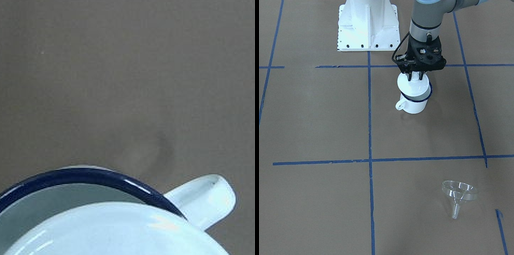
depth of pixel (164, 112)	30.4 centimeters
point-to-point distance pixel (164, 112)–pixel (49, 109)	6.9 centimeters
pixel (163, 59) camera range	30.4 centimeters
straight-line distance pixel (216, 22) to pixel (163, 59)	4.0 centimeters
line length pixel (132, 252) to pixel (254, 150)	16.0 centimeters
